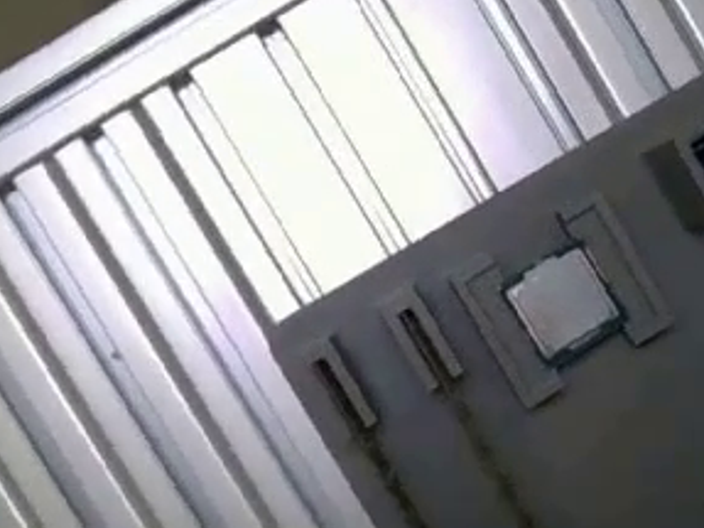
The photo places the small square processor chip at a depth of 35.7 centimetres.
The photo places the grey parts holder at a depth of 37.1 centimetres.
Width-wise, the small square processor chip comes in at 3.2 centimetres.
